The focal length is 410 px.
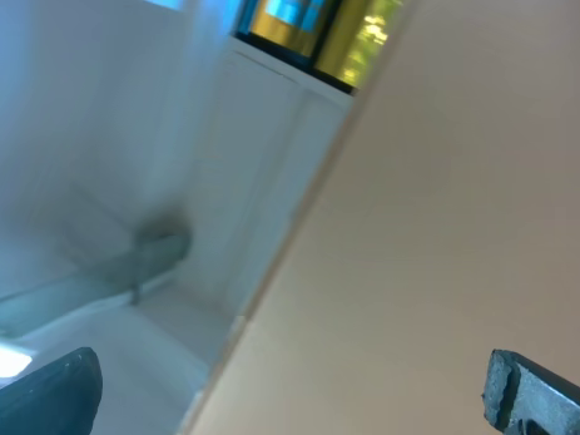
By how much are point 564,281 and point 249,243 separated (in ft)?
7.270

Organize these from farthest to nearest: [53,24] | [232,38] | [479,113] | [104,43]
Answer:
[232,38] > [104,43] > [53,24] > [479,113]

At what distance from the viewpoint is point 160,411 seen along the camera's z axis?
2639 millimetres

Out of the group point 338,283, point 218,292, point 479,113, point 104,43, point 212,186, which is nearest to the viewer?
point 479,113

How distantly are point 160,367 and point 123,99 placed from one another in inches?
70.25

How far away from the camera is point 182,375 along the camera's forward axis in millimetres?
2831

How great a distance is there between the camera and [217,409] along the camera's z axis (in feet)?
3.611

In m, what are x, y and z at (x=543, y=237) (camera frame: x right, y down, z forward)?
(0.449, 0.036, 0.704)

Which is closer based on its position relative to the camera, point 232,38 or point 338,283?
point 338,283

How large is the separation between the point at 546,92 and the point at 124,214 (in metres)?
2.630

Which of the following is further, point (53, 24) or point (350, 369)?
point (53, 24)

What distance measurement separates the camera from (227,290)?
9.679ft

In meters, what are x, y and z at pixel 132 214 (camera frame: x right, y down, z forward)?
(-1.066, -0.016, 2.773)

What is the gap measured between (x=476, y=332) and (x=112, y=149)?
2.445 meters

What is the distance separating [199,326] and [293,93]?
1.852 m

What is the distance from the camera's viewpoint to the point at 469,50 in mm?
702

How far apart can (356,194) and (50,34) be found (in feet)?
6.457

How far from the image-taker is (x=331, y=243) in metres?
0.876

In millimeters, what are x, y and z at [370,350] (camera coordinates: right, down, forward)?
(176, 291, 882)

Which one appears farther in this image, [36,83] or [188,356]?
[188,356]

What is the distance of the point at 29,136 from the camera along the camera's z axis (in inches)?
89.26

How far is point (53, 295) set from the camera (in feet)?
8.107

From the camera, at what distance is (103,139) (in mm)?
2565
